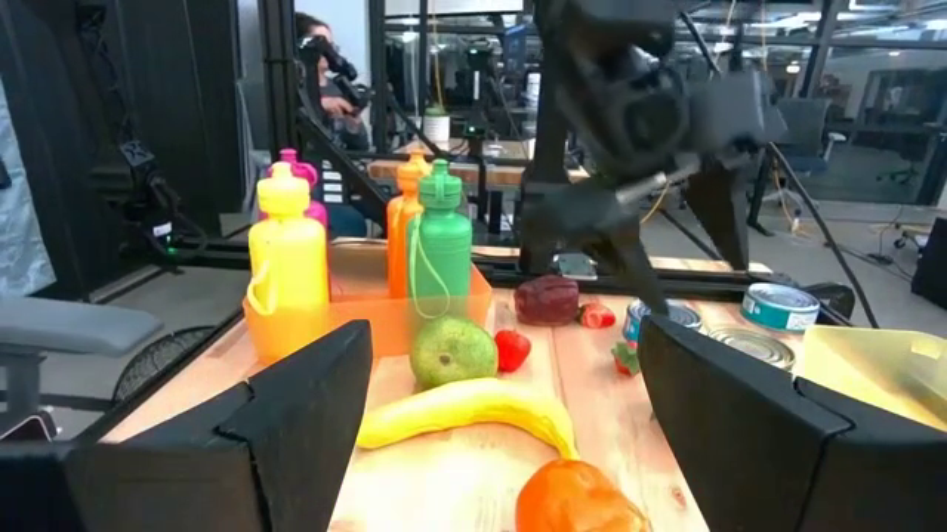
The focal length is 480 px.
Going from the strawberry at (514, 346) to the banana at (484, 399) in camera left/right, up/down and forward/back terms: 32 mm to the left, 28 mm down and 91 mm back.
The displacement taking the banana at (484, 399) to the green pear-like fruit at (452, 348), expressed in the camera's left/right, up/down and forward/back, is 28 mm to the left, 38 mm up and 25 mm forward.
